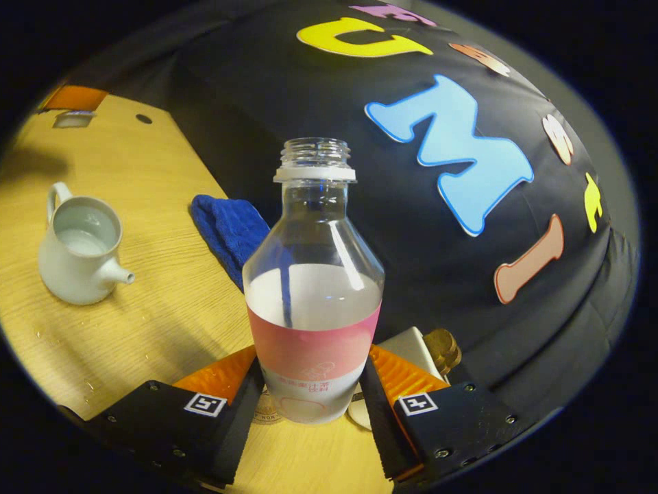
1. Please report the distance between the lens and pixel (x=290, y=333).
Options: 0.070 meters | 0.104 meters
0.070 meters
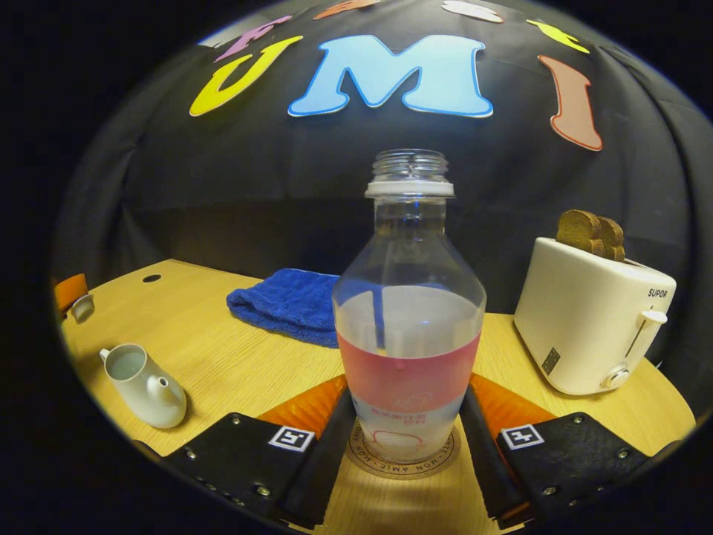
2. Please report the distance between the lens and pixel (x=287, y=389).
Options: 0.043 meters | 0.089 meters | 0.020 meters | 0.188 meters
0.188 meters
